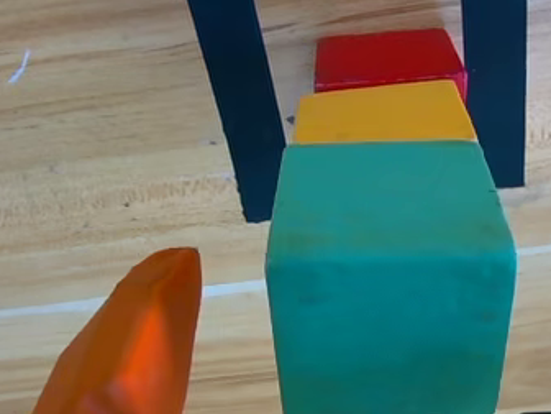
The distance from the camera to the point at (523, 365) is twenty-seven centimetres.
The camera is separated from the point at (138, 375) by ten centimetres.
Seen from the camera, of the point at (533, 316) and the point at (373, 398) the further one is the point at (533, 316).
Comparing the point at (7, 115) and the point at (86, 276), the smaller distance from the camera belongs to the point at (7, 115).
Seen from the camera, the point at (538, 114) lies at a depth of twenty-one centimetres.
